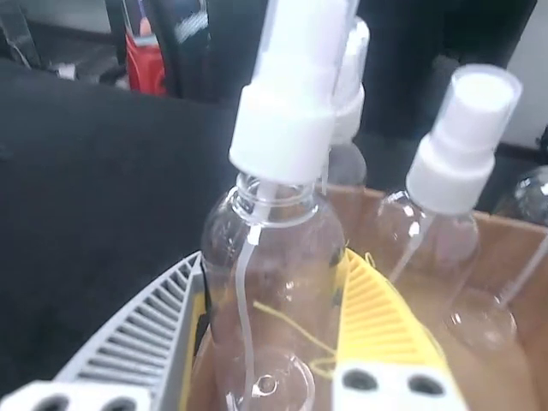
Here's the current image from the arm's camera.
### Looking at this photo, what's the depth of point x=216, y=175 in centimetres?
31.3 centimetres

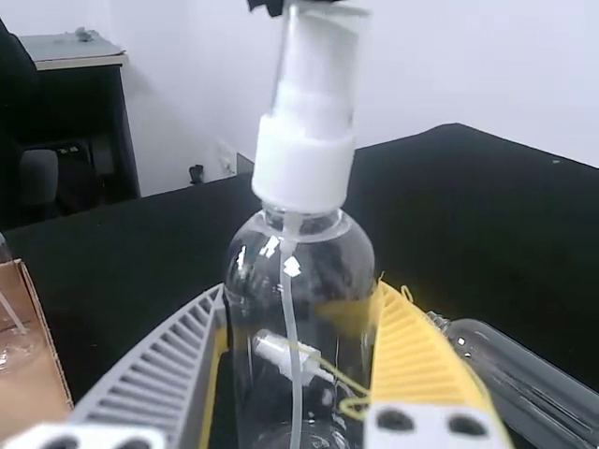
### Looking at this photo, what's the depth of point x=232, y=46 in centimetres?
137.1 centimetres

